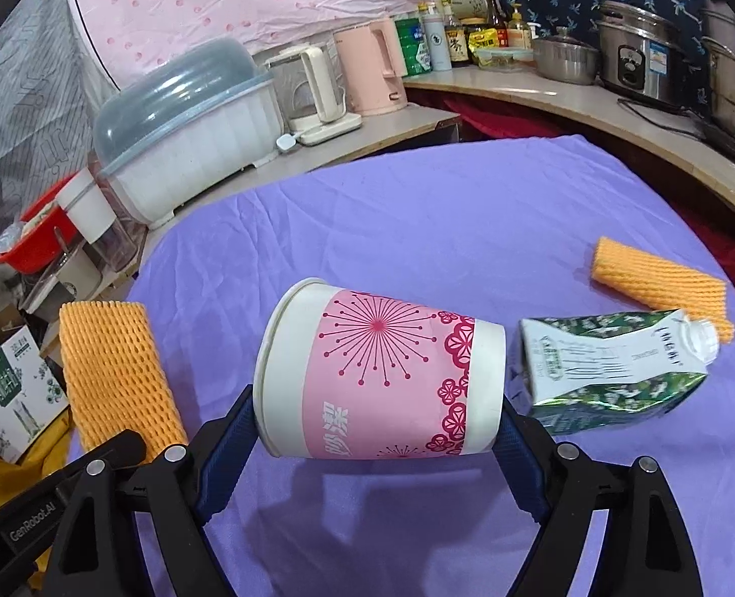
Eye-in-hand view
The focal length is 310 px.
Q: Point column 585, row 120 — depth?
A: About 13.8 in
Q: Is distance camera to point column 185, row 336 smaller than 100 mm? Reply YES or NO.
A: NO
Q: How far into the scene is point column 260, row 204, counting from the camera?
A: About 14.5 in
